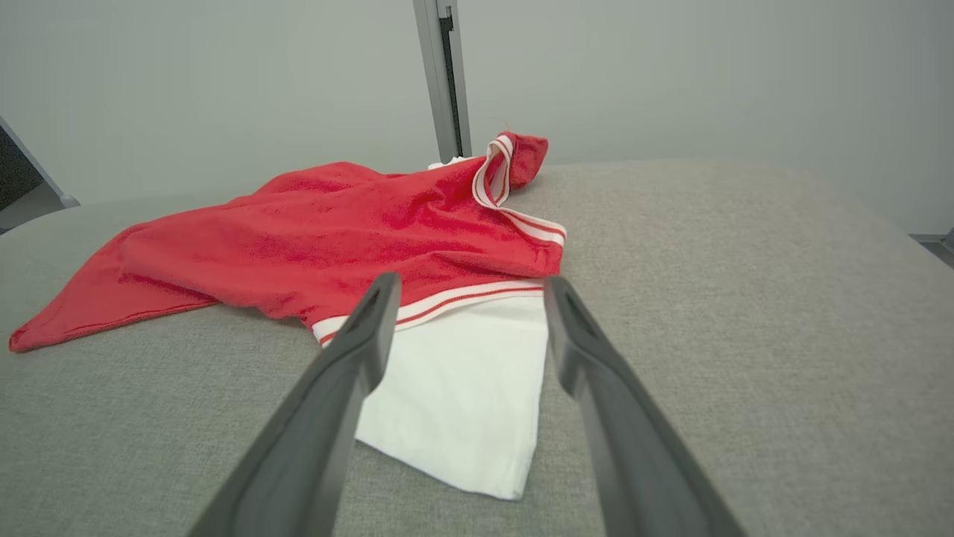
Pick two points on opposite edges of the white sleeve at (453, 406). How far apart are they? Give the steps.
Actual size ≈ 10.5 cm
Opposite edges: (437, 479), (477, 298)
Size in the image = √((477 − 437)² + (479 − 298)²) = 185 px
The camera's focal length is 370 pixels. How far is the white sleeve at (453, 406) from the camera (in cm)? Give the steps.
Depth = focal length × actual size / size in the image = 370 × 10.5 / 185 = 21.0 cm
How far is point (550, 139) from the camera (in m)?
0.668
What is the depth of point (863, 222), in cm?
28.5
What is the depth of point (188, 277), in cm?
25.7
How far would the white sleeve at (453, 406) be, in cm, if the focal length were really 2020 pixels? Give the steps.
Depth = focal length × actual size / size in the image = 2020 × 10.5 / 185 = 114.6 cm
